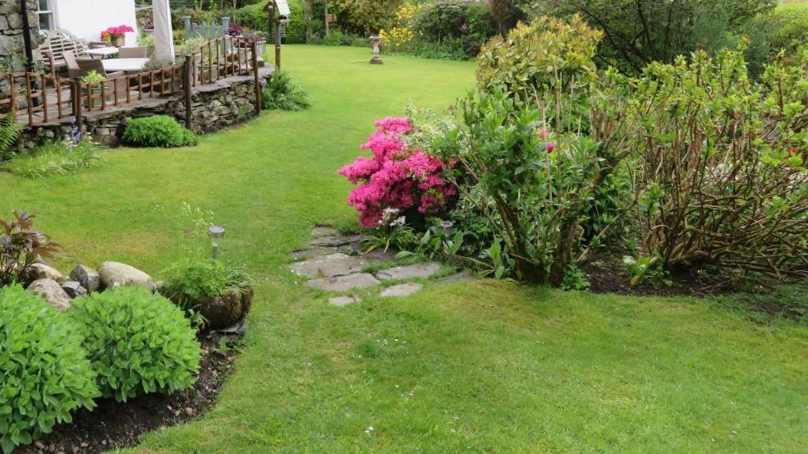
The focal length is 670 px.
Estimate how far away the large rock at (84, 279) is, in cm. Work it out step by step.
Opposite edges: (72, 269), (99, 288)
Physical span: about 25.2 cm
Span in the image = sqrt((99 - 72)^2 + (288 - 269)^2) = 33 px
Distance from the camera = focal length * physical span / span in the image = 670 * 25.2 / 33 = 511.6 cm
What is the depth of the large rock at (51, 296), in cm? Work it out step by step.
Opposite edges: (30, 282), (69, 307)
Physical span: about 31.1 cm
Span in the image = sqrt((69 - 30)^2 + (307 - 282)^2) = 46 px
Distance from the camera = focal length * physical span / span in the image = 670 * 31.1 / 46 = 453.0 cm
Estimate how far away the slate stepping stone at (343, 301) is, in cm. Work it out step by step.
Opposite edges: (328, 302), (359, 299)
Physical span: about 24.9 cm
Span in the image = sqrt((359 - 328)^2 + (302 - 299)^2) = 31 px
Distance from the camera = focal length * physical span / span in the image = 670 * 24.9 / 31 = 538.2 cm
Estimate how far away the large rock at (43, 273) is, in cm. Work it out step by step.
Opposite edges: (26, 277), (66, 278)
Physical span: about 29.5 cm
Span in the image = sqrt((66 - 26)^2 + (278 - 277)^2) = 40 px
Distance from the camera = focal length * physical span / span in the image = 670 * 29.5 / 40 = 494.1 cm
